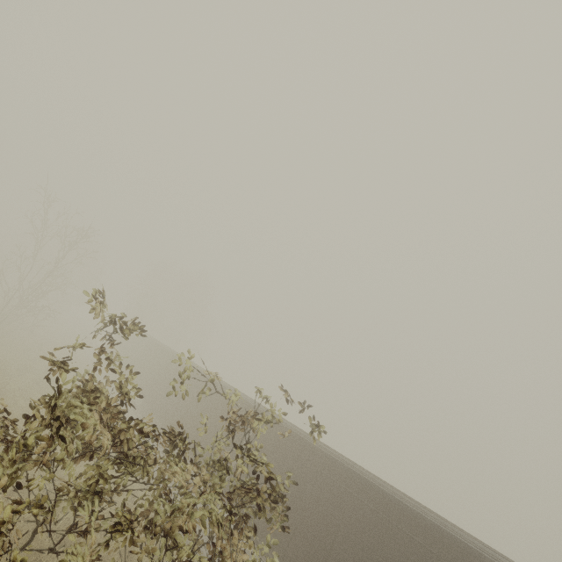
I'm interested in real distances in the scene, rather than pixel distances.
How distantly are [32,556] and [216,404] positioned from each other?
9.31 meters

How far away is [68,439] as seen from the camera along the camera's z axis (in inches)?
117

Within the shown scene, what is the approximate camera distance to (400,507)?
8.14 metres

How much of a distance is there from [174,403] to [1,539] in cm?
1677

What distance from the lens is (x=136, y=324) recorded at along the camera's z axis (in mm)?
4758

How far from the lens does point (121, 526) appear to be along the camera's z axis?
308cm

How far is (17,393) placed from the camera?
13.1m

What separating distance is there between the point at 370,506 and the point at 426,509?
169 cm

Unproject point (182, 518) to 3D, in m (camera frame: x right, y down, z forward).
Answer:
(-1.11, 2.66, 3.15)

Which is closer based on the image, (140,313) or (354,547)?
(354,547)

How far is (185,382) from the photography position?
18.5 meters

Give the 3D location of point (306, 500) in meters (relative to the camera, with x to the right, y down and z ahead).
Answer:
(0.87, 7.62, 9.77)

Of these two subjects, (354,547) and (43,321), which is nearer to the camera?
(354,547)

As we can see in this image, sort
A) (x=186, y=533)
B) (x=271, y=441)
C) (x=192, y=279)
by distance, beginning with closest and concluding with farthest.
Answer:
(x=186, y=533)
(x=271, y=441)
(x=192, y=279)

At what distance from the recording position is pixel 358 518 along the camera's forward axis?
8.59m

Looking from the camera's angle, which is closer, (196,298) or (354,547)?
(354,547)

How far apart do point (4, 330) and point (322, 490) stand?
25.0 m

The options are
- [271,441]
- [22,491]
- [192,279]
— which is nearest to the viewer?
[22,491]

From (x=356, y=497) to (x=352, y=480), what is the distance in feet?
1.53

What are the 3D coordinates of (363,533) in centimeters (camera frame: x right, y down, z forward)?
(242, 745, 830)

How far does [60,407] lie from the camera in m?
3.35

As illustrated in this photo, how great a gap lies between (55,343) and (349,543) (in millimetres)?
30735

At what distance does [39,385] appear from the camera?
632 inches
